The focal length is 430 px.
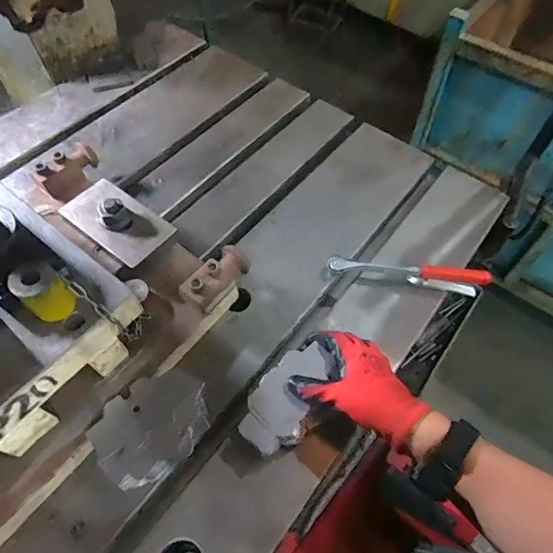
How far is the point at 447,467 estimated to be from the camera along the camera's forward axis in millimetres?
414

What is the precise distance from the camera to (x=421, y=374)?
2.800 ft

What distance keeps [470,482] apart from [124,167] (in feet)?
2.242

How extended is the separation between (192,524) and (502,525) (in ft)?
1.041

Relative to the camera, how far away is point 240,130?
0.826m

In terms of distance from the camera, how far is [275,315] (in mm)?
597

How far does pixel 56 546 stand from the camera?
1.538ft

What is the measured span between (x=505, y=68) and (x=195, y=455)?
1.603 m

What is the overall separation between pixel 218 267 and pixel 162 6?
7.653 ft

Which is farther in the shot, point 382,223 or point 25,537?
point 382,223

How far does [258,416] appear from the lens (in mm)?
486

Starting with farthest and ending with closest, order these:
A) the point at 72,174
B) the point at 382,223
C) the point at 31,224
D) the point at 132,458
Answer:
1. the point at 382,223
2. the point at 72,174
3. the point at 31,224
4. the point at 132,458

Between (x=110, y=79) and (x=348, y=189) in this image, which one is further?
(x=110, y=79)

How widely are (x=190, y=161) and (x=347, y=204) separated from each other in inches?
11.36

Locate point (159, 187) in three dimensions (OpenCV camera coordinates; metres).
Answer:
(-0.195, -0.150, 0.728)

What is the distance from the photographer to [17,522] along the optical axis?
0.464 meters

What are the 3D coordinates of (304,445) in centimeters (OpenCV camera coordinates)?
(3.4, 19.9, 51.1)

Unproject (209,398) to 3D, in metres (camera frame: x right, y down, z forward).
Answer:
(-0.080, 0.147, 0.529)

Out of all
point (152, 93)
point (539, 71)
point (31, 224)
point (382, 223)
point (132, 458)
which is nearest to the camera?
point (132, 458)

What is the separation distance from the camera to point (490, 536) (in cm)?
40.8

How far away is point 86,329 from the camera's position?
0.448m

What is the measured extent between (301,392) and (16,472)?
314 millimetres

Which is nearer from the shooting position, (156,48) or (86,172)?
(86,172)
